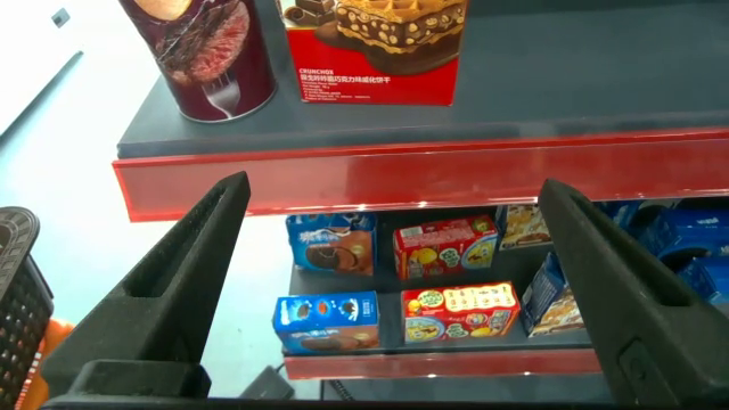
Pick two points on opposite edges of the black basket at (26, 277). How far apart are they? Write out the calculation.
Actual size ~ 12.6 cm
Edges: (26, 208), (26, 377)
Apparent size = 377 - 208 = 169 px
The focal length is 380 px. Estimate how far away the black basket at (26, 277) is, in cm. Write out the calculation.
Depth = focal length * actual size / apparent size = 380 * 12.6 / 169 = 28.3 cm
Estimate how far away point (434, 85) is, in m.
0.221
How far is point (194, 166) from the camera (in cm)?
22.0
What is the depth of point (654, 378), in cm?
7.5
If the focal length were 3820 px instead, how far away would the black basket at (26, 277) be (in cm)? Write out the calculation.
Depth = focal length * actual size / apparent size = 3820 * 12.6 / 169 = 284.8 cm
